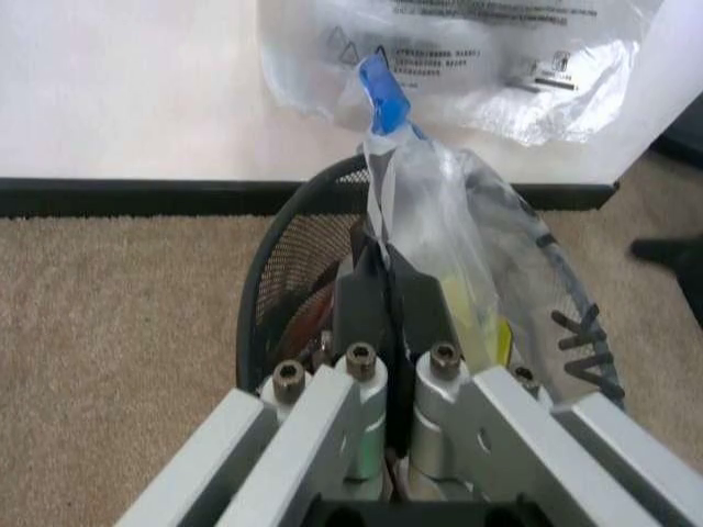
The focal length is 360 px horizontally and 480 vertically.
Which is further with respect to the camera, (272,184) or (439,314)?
(272,184)

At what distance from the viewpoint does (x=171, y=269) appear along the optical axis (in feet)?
1.486

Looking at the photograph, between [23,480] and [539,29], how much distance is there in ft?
1.921

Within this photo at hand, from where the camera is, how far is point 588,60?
1.153 feet

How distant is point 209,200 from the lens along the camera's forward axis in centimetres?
47.6

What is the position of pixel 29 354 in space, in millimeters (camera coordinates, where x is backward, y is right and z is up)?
(-378, -344, -72)

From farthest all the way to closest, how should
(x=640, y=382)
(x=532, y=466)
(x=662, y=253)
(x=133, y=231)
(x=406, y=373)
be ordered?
(x=662, y=253) → (x=640, y=382) → (x=133, y=231) → (x=406, y=373) → (x=532, y=466)

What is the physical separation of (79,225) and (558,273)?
529mm

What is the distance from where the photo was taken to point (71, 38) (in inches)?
12.33

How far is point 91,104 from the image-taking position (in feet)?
1.175

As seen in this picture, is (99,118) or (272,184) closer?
(99,118)

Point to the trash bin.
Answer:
[302, 258]

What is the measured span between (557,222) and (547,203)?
0.125 feet

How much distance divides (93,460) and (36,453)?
0.051m

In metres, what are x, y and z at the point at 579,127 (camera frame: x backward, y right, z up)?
(-0.371, 0.242, 0.108)

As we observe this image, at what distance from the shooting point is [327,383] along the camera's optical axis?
7.9 cm

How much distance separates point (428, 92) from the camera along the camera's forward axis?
351 mm

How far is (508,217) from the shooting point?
0.818ft
